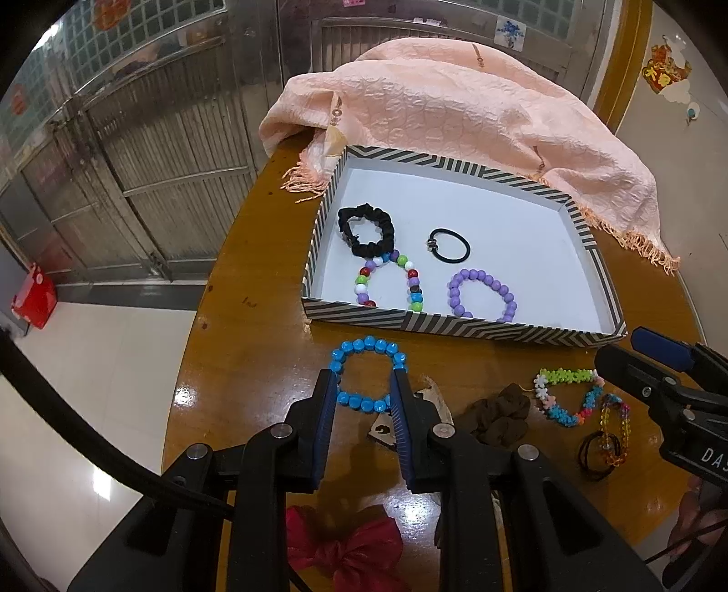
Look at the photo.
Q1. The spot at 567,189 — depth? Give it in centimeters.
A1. about 35.6 cm

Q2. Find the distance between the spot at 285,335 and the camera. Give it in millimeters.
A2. about 227 mm

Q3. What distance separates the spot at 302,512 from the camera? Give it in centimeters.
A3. about 14.2 cm

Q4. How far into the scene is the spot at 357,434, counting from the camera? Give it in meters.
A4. about 0.189 m

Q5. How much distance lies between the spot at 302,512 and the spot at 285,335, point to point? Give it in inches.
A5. about 5.5 in

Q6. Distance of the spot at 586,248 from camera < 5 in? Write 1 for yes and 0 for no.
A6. 0

